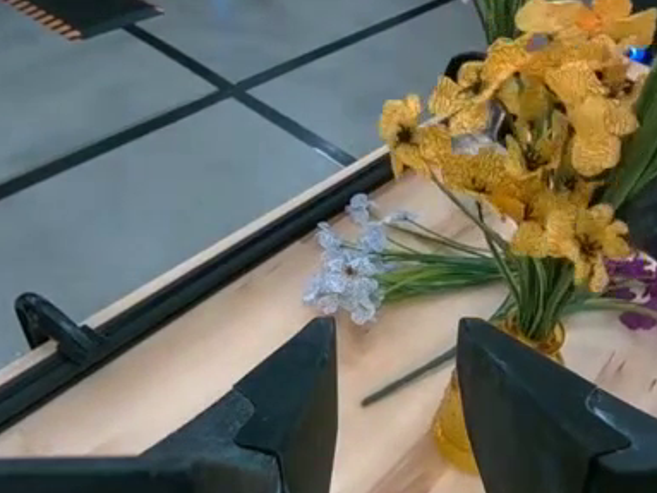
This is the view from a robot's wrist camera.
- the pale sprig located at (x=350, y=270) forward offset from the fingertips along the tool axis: 28.5 centimetres
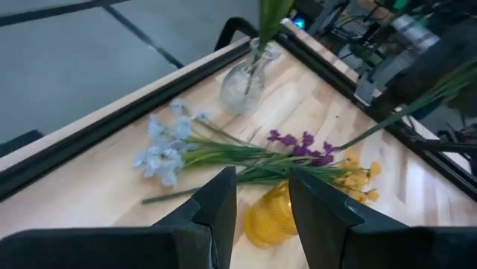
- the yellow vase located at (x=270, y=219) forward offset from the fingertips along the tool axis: 12.6 centimetres
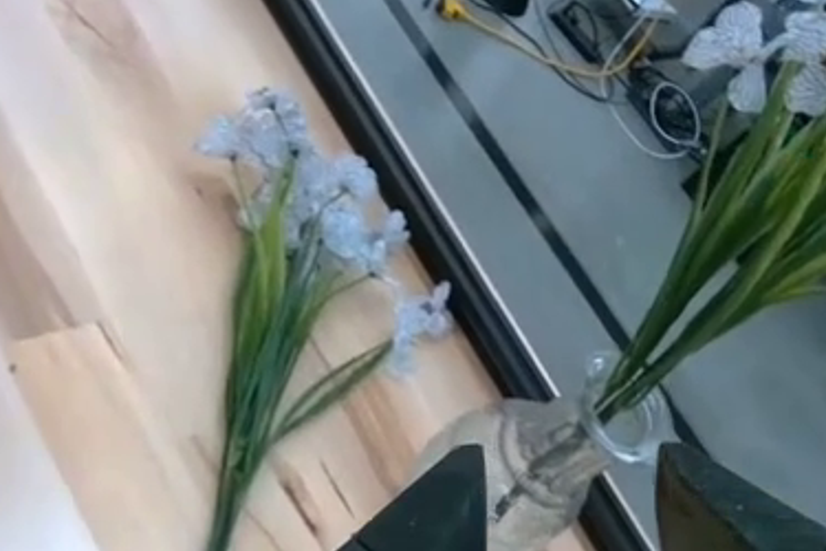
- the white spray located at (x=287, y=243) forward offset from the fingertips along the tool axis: 26.3 centimetres
